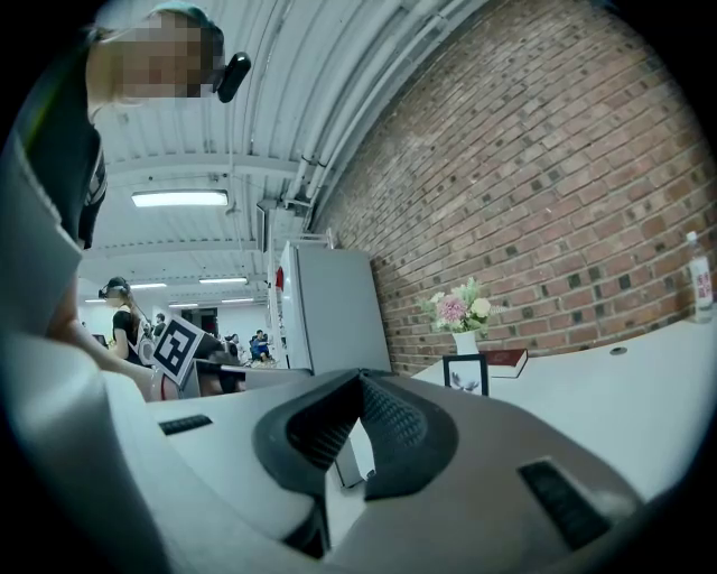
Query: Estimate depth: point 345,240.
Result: 1.65 meters
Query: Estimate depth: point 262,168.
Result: 1.53 meters
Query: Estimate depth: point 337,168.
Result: 1.77 meters
